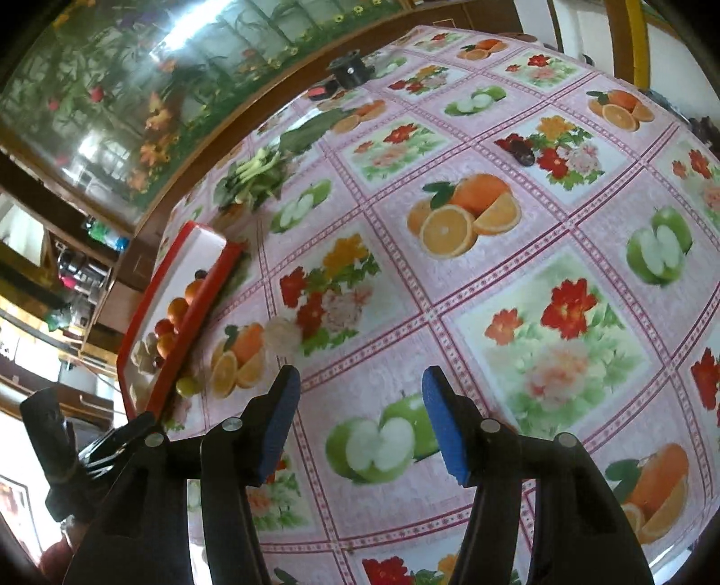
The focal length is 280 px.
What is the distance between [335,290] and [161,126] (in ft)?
4.200

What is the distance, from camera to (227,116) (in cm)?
92.1

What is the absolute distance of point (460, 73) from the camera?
0.264m

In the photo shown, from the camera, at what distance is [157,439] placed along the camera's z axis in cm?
6.1

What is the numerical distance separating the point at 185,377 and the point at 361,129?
0.364 meters

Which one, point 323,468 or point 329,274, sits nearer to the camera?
point 323,468

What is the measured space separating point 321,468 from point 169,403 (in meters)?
0.246

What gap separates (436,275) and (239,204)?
334 mm

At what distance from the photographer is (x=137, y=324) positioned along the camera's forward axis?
37.1cm

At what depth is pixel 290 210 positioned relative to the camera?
295mm

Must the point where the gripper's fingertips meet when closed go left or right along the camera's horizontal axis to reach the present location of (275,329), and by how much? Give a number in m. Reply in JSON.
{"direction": "left", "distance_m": 0.064}

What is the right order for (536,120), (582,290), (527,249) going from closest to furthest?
1. (582,290)
2. (527,249)
3. (536,120)

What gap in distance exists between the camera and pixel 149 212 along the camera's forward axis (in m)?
1.034

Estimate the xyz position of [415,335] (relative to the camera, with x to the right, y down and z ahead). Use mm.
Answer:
(37, 23, 173)

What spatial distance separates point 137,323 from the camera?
371 millimetres

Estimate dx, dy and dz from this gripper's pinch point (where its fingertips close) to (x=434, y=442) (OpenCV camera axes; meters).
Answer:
(0.043, 0.045, 0.011)

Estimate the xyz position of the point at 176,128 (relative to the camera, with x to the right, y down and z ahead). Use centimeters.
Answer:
(-82.0, -77.8, 87.2)

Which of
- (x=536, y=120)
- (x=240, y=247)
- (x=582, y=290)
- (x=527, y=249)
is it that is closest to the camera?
(x=582, y=290)

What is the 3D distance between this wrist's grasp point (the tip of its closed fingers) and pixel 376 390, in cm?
4.8

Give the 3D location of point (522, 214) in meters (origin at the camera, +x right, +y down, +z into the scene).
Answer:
(0.118, -0.061, 0.166)

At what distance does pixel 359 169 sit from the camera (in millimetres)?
267

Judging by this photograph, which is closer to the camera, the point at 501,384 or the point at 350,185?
the point at 501,384

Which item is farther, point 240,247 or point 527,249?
point 240,247

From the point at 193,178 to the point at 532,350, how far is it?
1.387 meters

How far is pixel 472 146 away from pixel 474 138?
0.014 meters

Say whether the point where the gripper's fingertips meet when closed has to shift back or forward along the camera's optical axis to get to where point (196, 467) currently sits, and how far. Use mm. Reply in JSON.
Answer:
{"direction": "back", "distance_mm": 68}

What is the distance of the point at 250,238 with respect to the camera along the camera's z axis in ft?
1.040
